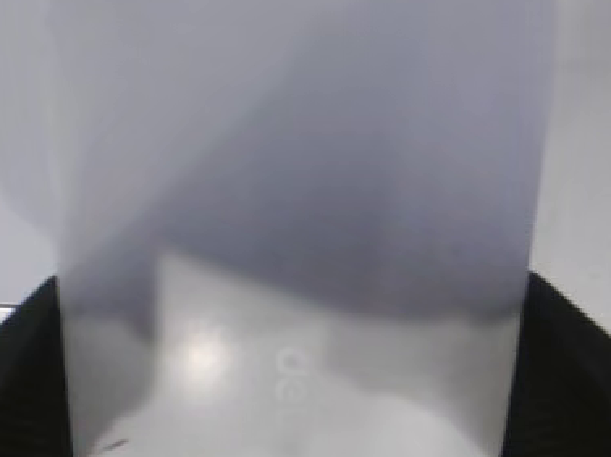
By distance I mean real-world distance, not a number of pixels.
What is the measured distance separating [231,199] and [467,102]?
3.1cm

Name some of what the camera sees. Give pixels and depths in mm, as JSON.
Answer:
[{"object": "eraser", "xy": [293, 120], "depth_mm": 95}]

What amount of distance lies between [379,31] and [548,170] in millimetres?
120

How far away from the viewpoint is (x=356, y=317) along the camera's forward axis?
10.5cm

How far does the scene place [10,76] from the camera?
0.186 metres

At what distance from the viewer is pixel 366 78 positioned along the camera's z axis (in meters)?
0.094

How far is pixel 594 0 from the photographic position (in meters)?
0.183

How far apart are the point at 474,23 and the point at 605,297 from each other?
0.142 meters

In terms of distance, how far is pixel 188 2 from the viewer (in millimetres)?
90

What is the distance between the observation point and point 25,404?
91 millimetres

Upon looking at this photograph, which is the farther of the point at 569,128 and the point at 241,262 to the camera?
the point at 569,128

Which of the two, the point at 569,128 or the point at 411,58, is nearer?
the point at 411,58

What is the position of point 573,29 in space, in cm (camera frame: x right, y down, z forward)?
(6.3, -4.7, 18.6)

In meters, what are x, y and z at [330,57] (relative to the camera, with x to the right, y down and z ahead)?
(0.003, -0.020, 0.093)

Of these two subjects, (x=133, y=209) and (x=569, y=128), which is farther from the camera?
(x=569, y=128)

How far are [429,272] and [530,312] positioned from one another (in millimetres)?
14

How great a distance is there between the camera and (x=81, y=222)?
0.099 meters

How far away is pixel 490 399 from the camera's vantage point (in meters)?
0.112
